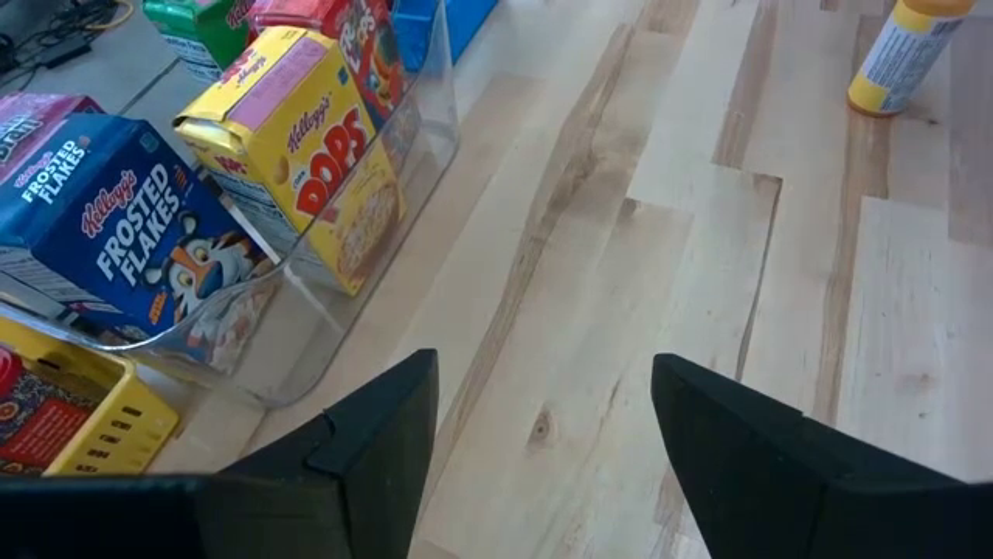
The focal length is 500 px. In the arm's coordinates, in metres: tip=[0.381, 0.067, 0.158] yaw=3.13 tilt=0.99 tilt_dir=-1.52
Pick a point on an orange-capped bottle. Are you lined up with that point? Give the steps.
Orange-capped bottle: pixel (903, 52)
Where the gripper would land if lowered vertically: (554, 519)
Error right in the image: about 0.218 m
Error up in the image: about 0.232 m
Image right, in the arm's axes = (cos(yaw), sin(yaw)) = (cos(3.13), sin(3.13)) = (-1.000, 0.012)
Image up, in the arm's axes = (-sin(yaw), cos(yaw)) = (-0.012, -1.000)
Move = error right * image right + error up * image up = 0.218 * (-1.000, 0.012) + 0.232 * (-0.012, -1.000) = (-0.221, -0.229) m
Goal = tip + move = (0.381, 0.067) + (-0.221, -0.229) = (0.160, -0.162) m
Length of the move = sqrt((-0.221)^2 + (-0.229)^2) = 0.318 m
Lined up (within 0.02 m)? 0.318 >= 0.02, so no
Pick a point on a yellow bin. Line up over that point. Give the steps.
Yellow bin: pixel (131, 427)
Where the gripper would land if lowered vertically: (554, 519)
Error right in the image: about -0.201 m
Error up in the image: about 0.038 m
Image right, in the arm's axes = (cos(yaw), sin(yaw)) = (cos(3.13), sin(3.13)) = (-1.000, 0.012)
Image up, in the arm's axes = (-sin(yaw), cos(yaw)) = (-0.012, -1.000)
Move = error right * image right + error up * image up = -0.201 * (-1.000, 0.012) + 0.038 * (-0.012, -1.000) = (0.201, -0.040) m
Goal = tip + move = (0.381, 0.067) + (0.201, -0.040) = (0.582, 0.027) m
Length of the move = sqrt(0.201^2 + (-0.040)^2) = 0.205 m
Lined up to begin with (within 0.02 m)? 0.205 >= 0.02, so no
